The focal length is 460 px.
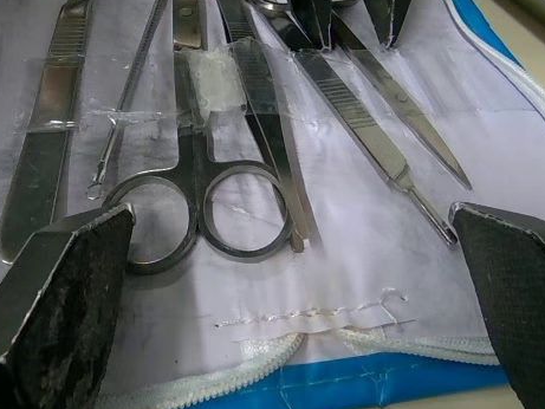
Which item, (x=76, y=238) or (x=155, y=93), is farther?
(x=155, y=93)

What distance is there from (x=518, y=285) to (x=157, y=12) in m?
0.124

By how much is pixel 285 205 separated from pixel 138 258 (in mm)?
34

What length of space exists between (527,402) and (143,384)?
6.7 centimetres

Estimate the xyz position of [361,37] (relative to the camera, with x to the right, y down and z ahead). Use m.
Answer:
(0.029, -0.054, 0.150)

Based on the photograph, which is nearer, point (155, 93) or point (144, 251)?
point (144, 251)

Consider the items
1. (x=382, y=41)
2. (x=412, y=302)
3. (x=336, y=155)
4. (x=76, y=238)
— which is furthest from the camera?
(x=382, y=41)

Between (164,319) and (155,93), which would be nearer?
(164,319)

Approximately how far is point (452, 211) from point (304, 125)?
0.041 metres

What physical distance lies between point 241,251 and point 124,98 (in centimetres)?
5.4

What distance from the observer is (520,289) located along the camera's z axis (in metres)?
0.083

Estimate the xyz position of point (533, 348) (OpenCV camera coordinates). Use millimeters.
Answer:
(43, 24, 79)

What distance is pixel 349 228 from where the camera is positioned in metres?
0.100

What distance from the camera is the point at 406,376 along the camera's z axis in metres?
0.086

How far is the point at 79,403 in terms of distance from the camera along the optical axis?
66mm

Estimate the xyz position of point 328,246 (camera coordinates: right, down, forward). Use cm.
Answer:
(1.1, 0.9, 9.7)

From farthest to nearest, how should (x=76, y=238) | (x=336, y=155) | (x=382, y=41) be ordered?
(x=382, y=41) > (x=336, y=155) > (x=76, y=238)

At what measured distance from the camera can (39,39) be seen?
0.129 m

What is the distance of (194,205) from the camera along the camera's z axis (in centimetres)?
10.1

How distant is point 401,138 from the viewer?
0.121 m

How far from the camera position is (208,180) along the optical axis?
0.347 ft

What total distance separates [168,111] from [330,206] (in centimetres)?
4.7

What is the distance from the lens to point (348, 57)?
0.143m
